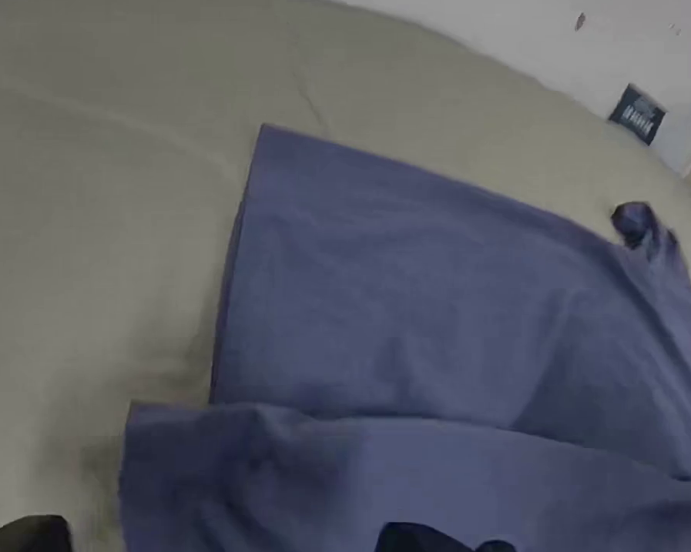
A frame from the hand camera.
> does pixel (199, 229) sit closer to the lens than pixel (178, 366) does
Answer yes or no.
No.
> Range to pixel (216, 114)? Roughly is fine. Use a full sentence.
The distance between the lens and pixel (216, 114) is 34 cm.
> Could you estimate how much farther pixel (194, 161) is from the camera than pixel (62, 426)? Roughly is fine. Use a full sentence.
Compared with pixel (62, 426), pixel (194, 161) is farther from the lens by 14 cm.
